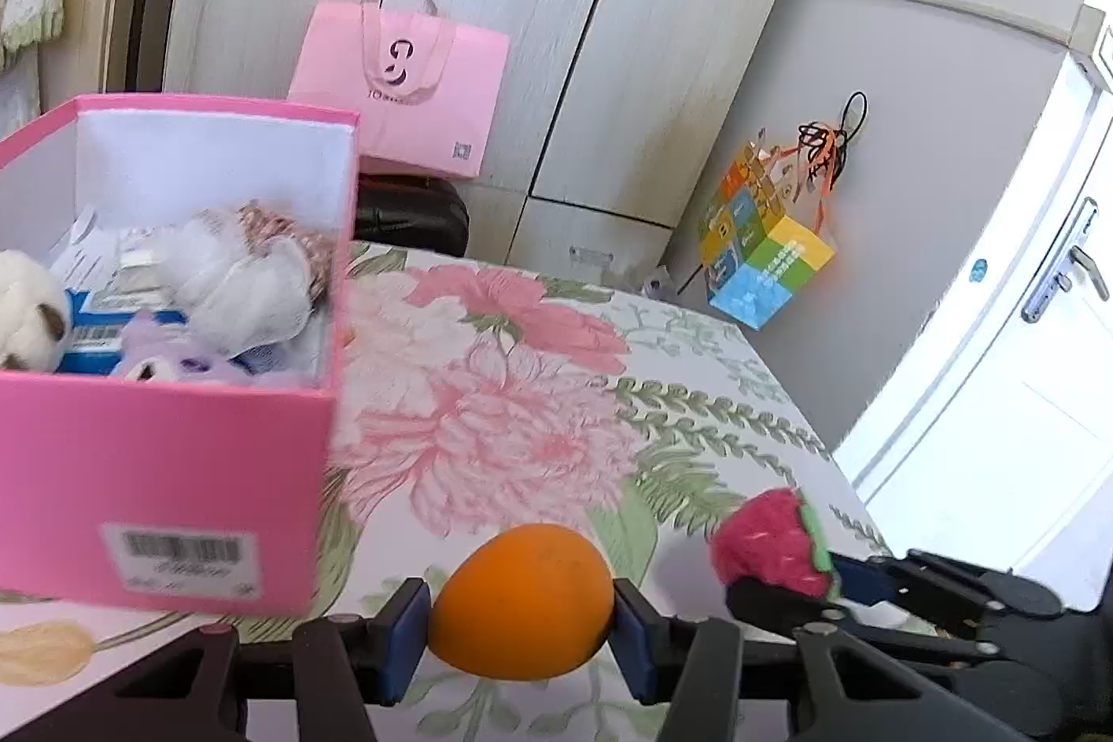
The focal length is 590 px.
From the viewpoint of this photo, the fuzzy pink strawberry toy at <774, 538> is 21.4 centimeters away.
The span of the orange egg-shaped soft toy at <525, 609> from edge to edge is 4.1 centimeters.
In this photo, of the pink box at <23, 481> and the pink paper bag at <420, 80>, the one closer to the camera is the pink box.
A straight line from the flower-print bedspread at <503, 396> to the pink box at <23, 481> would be 25.2 centimeters long.
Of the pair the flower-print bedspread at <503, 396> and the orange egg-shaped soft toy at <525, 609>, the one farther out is the flower-print bedspread.
